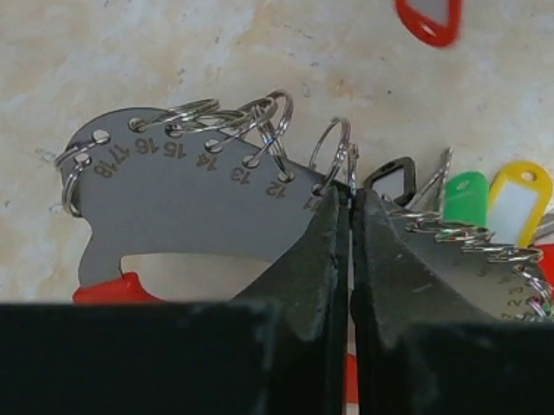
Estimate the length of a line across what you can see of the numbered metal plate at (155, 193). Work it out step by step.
Actual span ≈ 6.6 cm
Edge pixels: (75, 202), (305, 169)
Span in pixels = √((305 − 75)² + (202 − 169)²) = 232 px
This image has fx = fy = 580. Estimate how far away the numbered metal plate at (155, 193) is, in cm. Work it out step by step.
Depth = focal length × actual span / span in pixels = 580 × 6.6 / 232 = 16.5 cm
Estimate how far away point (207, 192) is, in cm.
15.6
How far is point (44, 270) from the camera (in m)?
0.230
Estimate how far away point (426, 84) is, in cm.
25.0
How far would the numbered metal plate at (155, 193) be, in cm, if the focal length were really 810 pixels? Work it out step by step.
Depth = focal length × actual span / span in pixels = 810 × 6.6 / 232 = 23.0 cm
